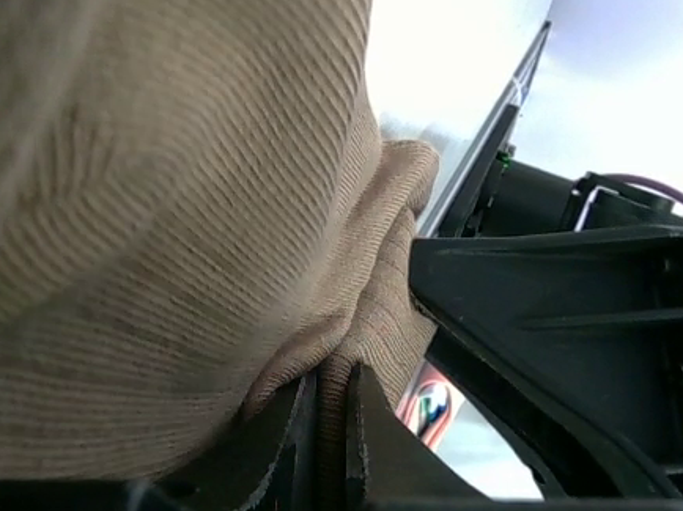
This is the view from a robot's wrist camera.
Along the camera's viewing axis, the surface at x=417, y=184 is 16.5 centimetres out.
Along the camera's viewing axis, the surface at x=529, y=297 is 16.4 centimetres out.
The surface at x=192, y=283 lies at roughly 8.7 centimetres from the camera.
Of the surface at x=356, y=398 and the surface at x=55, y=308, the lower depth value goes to the surface at x=55, y=308.
